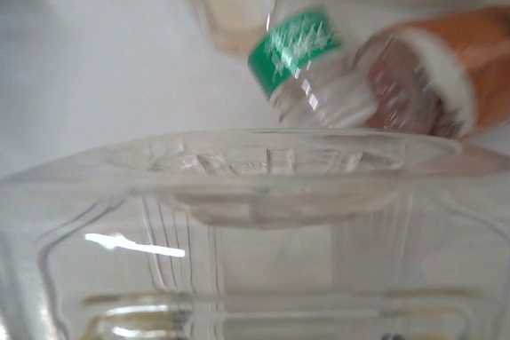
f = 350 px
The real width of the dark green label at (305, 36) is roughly 0.018 meters.
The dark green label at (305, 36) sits 0.136 meters from the camera.
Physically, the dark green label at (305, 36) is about 0.036 meters in length.
